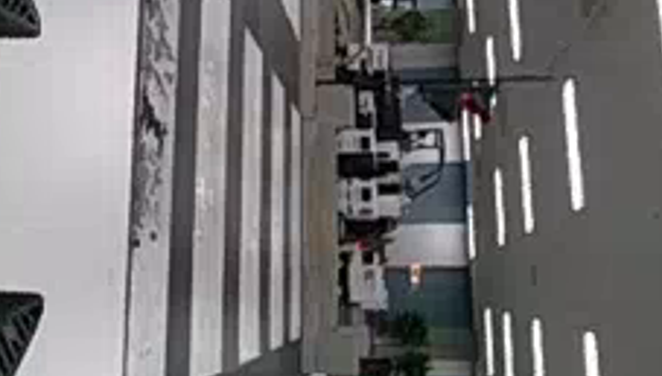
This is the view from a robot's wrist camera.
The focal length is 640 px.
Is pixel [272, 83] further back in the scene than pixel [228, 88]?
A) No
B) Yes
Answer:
B
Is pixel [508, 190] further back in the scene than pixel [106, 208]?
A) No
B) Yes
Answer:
B
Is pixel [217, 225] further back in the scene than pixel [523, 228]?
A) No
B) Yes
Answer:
A
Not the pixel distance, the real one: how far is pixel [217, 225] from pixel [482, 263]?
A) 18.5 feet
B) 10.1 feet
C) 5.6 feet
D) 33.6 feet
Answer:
D
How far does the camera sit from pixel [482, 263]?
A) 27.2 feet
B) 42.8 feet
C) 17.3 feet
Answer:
B
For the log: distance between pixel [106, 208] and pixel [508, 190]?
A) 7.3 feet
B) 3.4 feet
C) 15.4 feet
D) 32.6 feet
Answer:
D
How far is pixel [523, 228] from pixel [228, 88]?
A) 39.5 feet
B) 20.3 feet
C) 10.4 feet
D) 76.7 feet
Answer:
B
